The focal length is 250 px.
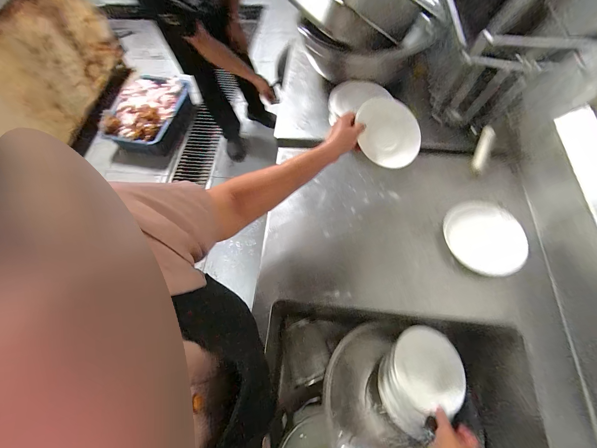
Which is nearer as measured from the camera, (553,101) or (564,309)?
(564,309)

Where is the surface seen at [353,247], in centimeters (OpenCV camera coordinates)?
(12.1, 5.1, 55.8)

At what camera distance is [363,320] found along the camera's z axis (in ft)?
1.982

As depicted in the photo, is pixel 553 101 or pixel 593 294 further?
pixel 553 101

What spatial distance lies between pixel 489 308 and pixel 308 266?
13.82 inches

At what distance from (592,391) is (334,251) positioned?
1.513 feet

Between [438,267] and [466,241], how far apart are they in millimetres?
77

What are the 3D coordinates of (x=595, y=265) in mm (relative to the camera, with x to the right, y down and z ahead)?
(517, 72, 442)

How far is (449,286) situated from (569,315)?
0.197 metres

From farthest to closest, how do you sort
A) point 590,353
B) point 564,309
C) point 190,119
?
point 190,119 > point 564,309 > point 590,353

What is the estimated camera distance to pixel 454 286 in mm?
508

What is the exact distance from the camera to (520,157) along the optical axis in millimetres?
596

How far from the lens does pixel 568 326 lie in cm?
45.5

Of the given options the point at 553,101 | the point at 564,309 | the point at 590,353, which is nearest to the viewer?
the point at 590,353

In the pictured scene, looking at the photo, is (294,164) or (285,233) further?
(285,233)

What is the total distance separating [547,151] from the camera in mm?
559

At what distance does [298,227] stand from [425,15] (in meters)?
0.642

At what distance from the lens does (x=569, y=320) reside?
1.500ft

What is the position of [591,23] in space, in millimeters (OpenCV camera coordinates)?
(543, -370, 472)

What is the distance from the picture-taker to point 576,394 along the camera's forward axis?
41.3cm

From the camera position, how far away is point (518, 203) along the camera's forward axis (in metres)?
0.592

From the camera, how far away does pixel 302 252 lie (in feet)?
1.804

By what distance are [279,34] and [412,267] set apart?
263.4 centimetres
